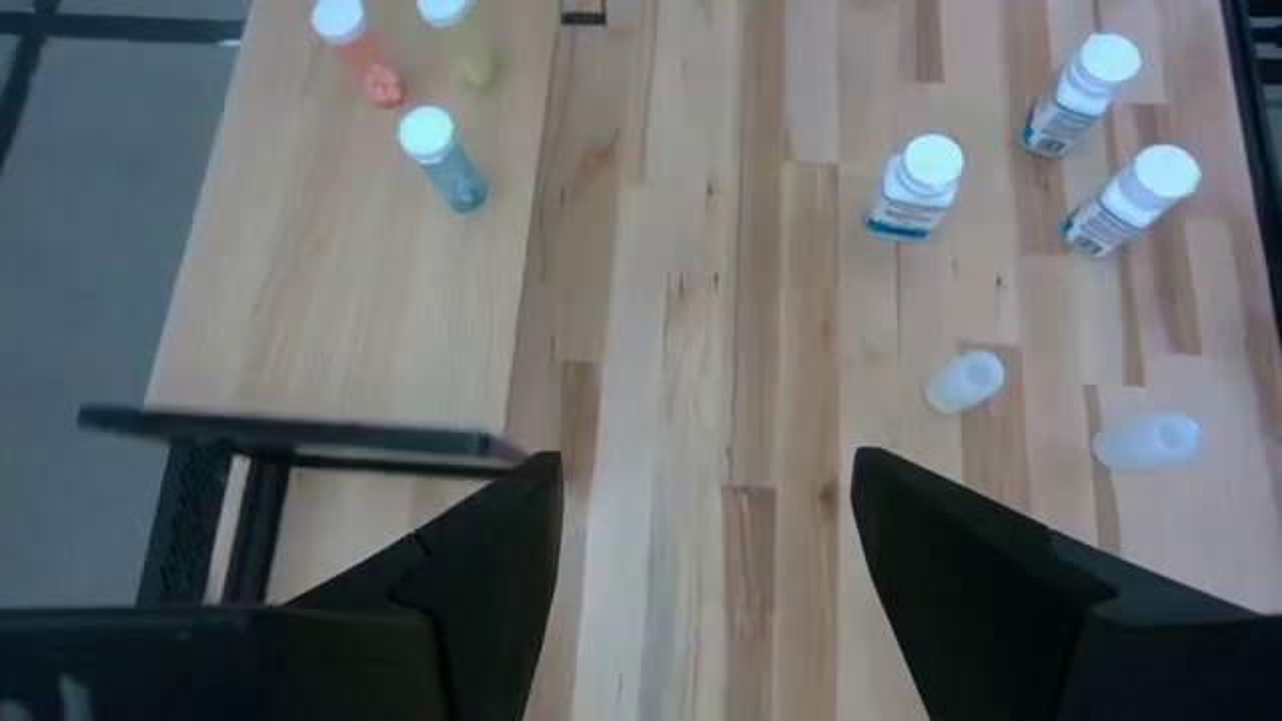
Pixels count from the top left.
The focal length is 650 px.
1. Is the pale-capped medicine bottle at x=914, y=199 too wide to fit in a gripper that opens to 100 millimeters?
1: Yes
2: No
2
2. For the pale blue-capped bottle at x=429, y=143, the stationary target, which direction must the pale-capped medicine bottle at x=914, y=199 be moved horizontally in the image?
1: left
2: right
1
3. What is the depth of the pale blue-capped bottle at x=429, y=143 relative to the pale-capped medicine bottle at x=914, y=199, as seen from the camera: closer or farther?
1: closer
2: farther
1
